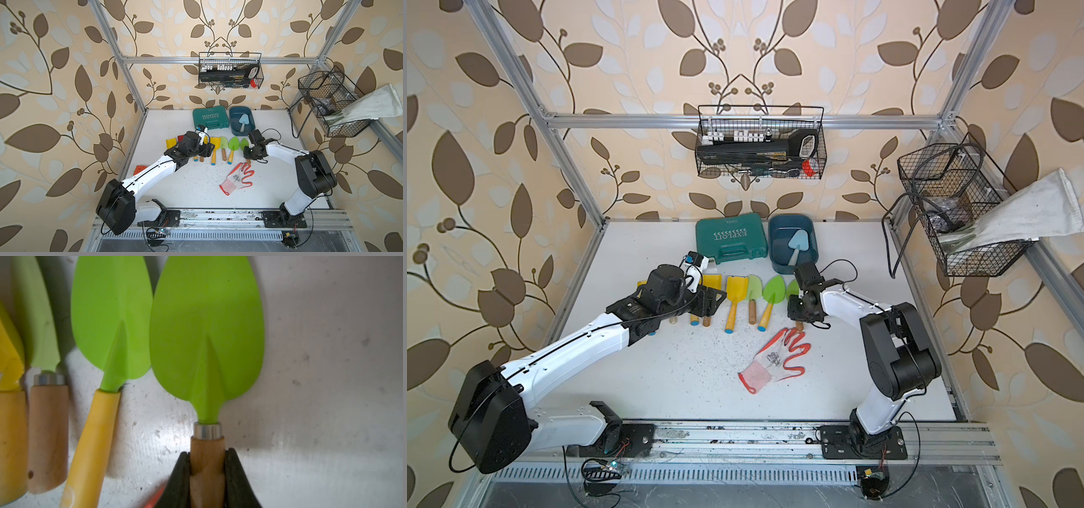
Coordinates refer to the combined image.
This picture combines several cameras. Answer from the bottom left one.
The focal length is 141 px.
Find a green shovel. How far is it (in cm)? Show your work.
Position in the image: (207, 332)
Endpoints: (159, 381), (254, 381)
Apparent size = 254 − 159 = 95 px
True size ≈ 6.3 cm
Distance from the camera = focal length × true size / apparent size = 141 × 6.3 / 95 = 9.4 cm
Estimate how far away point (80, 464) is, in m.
0.113
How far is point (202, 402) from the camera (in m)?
0.086
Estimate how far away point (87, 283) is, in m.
0.099
